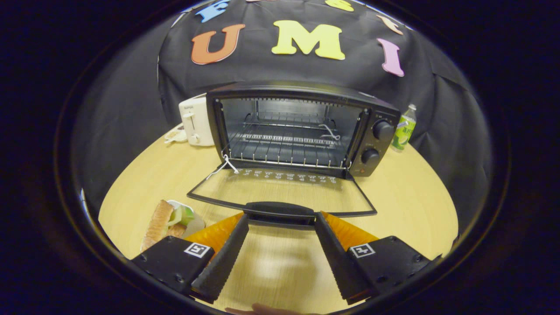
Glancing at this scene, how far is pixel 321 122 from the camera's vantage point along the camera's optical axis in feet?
1.434

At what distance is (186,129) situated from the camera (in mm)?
344

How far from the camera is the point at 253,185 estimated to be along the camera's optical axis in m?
0.287

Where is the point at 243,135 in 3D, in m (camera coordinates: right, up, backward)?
(-0.103, 0.082, -0.358)

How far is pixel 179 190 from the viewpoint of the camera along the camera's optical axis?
25.3cm

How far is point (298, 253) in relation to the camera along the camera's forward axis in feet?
0.560

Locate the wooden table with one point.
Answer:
(411, 197)

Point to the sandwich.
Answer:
(164,221)

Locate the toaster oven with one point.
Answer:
(302, 127)

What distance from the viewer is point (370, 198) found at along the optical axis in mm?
261

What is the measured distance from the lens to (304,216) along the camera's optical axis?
142mm

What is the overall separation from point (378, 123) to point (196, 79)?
806mm

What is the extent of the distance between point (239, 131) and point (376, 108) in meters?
0.301

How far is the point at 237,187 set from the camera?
0.280 m

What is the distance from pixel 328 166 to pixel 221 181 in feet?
0.755

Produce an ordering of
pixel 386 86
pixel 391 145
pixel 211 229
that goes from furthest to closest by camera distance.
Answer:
pixel 386 86, pixel 391 145, pixel 211 229

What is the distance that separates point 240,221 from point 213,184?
0.629ft

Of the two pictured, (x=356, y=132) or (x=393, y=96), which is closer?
(x=356, y=132)

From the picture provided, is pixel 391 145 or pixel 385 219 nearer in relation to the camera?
pixel 385 219

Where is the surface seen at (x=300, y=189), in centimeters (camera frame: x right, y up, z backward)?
(3.5, -6.0, -28.5)
